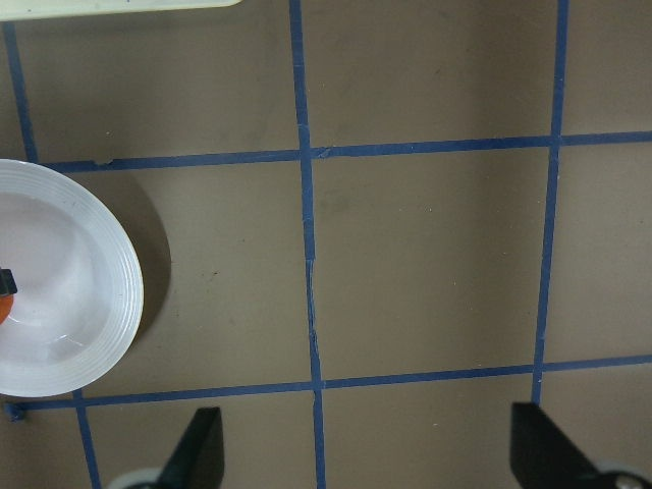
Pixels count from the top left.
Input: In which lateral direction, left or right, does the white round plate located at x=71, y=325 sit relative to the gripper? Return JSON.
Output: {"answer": "left"}
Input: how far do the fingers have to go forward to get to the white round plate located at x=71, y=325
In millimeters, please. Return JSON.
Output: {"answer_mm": 293}
